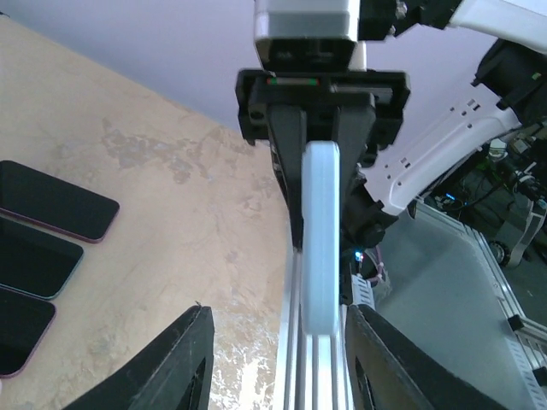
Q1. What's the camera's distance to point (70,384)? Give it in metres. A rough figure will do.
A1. 0.30 metres

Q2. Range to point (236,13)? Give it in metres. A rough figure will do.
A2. 0.64 metres

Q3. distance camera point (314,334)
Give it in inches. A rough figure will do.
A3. 4 inches

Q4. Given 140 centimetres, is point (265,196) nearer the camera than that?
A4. yes

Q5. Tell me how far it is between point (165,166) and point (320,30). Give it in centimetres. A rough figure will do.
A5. 46 centimetres

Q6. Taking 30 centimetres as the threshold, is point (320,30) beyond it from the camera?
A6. no

